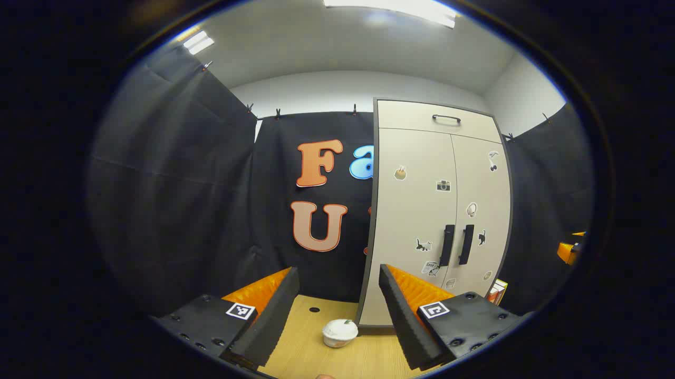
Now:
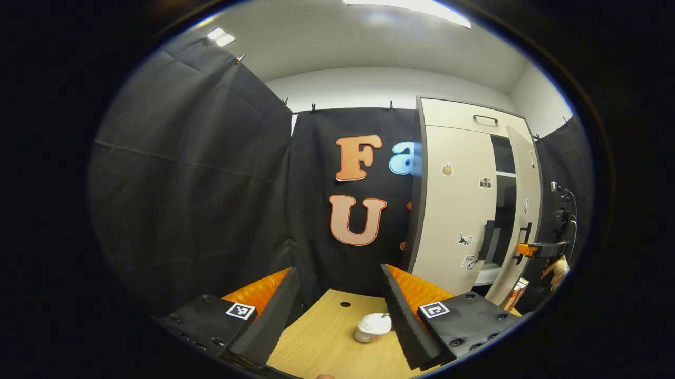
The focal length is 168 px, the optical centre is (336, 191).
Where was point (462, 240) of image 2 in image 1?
[419, 246]
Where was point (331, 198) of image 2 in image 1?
[292, 204]
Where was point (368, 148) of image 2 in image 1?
[329, 153]
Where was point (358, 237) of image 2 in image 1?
[321, 243]
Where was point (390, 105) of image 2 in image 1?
[354, 109]
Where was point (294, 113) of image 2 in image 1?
[259, 119]
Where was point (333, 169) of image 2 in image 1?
[294, 175]
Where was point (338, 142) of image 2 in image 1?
[300, 148]
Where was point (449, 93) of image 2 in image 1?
[419, 97]
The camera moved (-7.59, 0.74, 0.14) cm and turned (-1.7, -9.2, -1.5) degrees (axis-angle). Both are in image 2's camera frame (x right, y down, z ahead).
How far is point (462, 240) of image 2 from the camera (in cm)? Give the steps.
In image 1: (419, 246)
Lens distortion: too large to triangulate
Depth by eye ≈ 39.3 cm
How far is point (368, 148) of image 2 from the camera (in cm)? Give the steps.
In image 1: (329, 153)
Lens distortion: too large to triangulate
Depth by eye ≈ 102.2 cm
